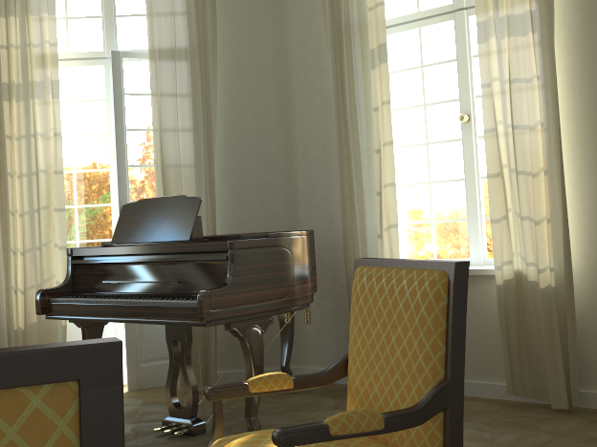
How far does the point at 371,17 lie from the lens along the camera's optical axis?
5952 mm

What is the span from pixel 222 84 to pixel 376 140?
4.93ft

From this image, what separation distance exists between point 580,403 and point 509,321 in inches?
25.2

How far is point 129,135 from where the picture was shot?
6712 millimetres

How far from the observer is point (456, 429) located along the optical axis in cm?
235

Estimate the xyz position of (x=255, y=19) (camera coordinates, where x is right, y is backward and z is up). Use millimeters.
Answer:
(-342, -6760, 1642)

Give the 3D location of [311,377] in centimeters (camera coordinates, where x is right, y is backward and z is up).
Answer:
(4, -290, -52)

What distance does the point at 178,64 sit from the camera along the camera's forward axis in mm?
6529

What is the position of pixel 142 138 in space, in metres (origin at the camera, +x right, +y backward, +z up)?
(-1.26, -6.76, 0.68)

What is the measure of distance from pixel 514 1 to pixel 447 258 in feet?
6.29

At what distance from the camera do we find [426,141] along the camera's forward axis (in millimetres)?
6331

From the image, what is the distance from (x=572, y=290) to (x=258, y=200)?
256cm

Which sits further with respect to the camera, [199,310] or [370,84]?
[370,84]

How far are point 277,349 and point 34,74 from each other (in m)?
2.85

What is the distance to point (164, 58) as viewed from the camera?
21.3ft

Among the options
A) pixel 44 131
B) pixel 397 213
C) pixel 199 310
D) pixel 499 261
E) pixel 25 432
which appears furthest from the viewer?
pixel 44 131

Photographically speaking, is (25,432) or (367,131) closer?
(25,432)

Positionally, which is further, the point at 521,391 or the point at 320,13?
the point at 320,13

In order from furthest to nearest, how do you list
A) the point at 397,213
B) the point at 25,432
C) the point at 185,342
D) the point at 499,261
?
the point at 397,213
the point at 499,261
the point at 185,342
the point at 25,432

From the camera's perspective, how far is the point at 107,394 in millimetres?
995

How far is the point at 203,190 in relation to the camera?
656cm

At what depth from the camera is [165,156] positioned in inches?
253

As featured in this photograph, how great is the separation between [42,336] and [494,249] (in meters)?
3.41
